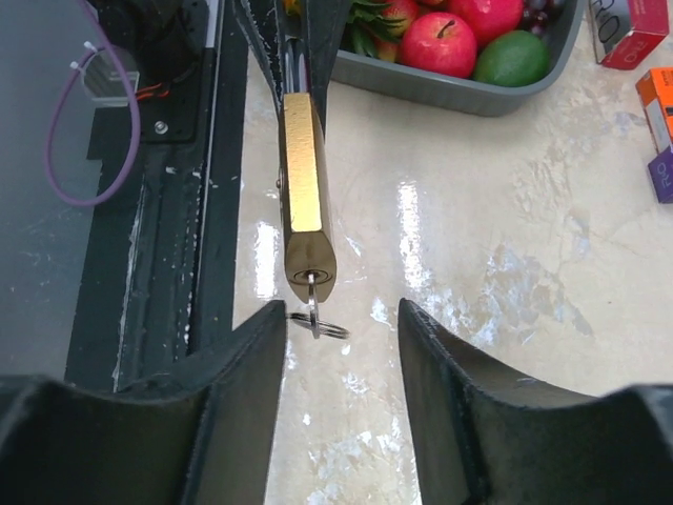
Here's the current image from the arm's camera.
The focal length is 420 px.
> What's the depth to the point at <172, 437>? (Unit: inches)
2.0 inches
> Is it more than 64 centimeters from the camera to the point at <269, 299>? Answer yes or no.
No
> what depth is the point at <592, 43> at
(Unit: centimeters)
47.9 centimeters
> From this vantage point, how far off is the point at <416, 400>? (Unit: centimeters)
11.1 centimeters
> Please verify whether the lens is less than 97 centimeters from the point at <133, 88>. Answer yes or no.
Yes
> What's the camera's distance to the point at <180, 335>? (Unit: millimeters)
389 millimeters
